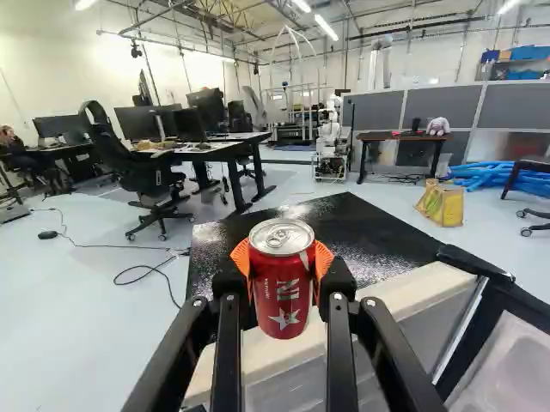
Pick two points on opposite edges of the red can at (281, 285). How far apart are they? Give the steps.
True size ≈ 11.5 cm
Opposite edges: (281, 219), (281, 338)
Size in pixels = 338 - 219 = 119 px
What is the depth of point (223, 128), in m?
2.34
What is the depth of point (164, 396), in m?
0.08
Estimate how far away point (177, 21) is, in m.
5.01
